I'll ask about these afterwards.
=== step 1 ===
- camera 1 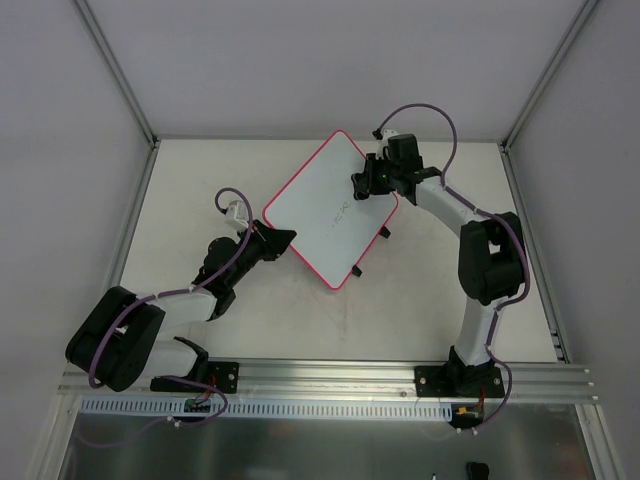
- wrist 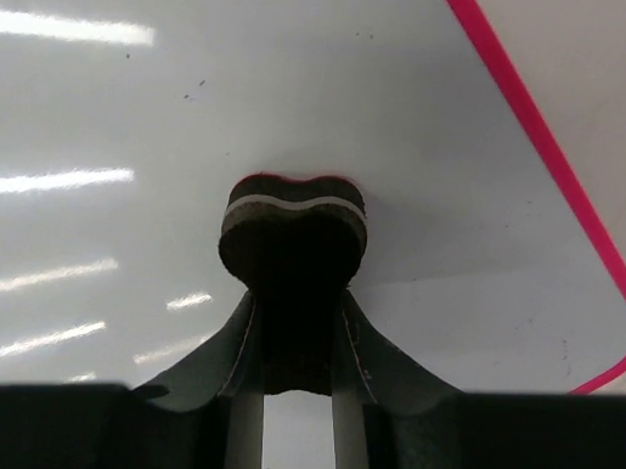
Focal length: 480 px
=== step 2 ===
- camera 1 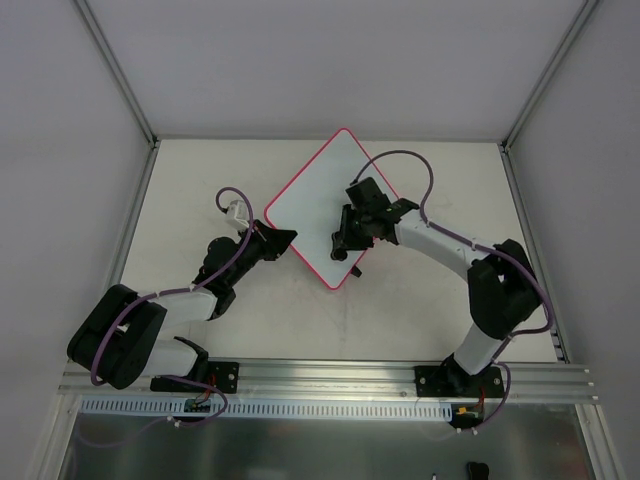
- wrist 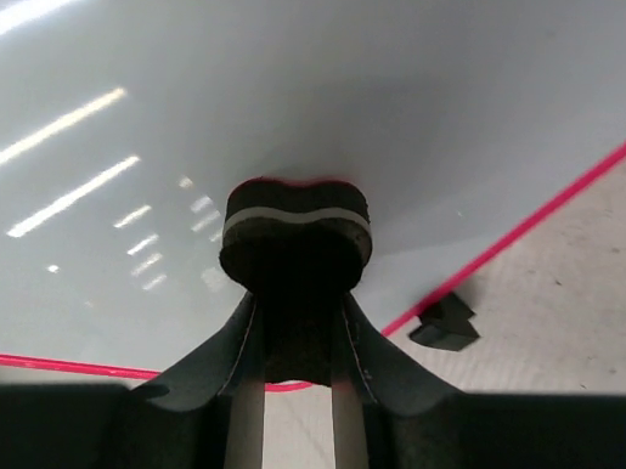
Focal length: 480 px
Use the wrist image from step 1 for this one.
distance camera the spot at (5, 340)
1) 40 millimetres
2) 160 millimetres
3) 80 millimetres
2) 160 millimetres
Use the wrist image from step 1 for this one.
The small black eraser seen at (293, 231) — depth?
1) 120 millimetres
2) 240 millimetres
1) 120 millimetres
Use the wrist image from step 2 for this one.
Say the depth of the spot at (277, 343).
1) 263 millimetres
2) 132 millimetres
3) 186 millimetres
2) 132 millimetres
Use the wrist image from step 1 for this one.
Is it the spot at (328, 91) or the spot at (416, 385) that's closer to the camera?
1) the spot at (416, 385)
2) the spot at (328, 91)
1) the spot at (416, 385)
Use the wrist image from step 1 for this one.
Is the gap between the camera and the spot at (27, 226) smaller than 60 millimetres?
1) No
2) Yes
1) No
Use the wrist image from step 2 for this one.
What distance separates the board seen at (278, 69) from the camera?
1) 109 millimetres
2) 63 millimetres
1) 109 millimetres
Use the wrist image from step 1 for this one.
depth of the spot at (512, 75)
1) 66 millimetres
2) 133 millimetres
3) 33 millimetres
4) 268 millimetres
2) 133 millimetres
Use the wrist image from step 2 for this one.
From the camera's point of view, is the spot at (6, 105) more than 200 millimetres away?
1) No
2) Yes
1) No
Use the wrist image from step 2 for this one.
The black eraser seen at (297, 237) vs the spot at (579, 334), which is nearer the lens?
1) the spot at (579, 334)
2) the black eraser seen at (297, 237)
2) the black eraser seen at (297, 237)
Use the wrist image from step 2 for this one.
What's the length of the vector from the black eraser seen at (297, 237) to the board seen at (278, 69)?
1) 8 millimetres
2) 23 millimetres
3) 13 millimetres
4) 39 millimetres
4) 39 millimetres
